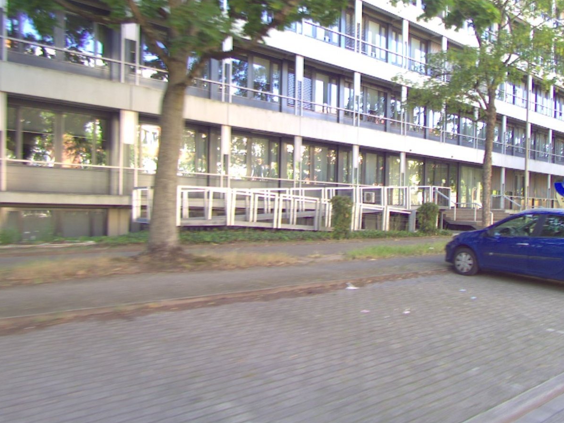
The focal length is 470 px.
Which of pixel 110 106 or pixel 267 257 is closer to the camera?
pixel 267 257

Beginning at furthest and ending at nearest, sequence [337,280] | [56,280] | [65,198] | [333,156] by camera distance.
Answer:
[333,156] → [65,198] → [337,280] → [56,280]

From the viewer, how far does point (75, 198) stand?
51.6ft

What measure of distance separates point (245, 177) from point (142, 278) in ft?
44.7

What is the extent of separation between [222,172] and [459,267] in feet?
40.5

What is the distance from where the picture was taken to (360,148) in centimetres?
2550

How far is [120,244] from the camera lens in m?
12.0

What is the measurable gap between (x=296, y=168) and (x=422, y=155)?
36.2 feet

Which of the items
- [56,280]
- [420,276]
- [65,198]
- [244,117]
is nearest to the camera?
[56,280]

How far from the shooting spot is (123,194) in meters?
17.8

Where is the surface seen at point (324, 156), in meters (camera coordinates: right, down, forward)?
(2.22, -2.73, 24.15)

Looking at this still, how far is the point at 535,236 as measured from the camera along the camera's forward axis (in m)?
8.90

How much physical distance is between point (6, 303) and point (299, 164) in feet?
52.9

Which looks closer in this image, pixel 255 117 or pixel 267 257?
pixel 267 257

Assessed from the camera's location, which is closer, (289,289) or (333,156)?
(289,289)

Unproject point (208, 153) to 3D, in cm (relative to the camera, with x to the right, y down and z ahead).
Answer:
(-307, -234, 2002)

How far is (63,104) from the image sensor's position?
16554mm

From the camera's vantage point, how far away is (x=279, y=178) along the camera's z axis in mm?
20690

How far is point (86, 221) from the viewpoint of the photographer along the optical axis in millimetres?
17130

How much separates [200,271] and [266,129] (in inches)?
486

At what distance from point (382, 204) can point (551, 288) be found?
13326 millimetres

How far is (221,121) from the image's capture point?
18.9 metres

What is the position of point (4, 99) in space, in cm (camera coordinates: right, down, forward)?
(-831, -325, 1461)
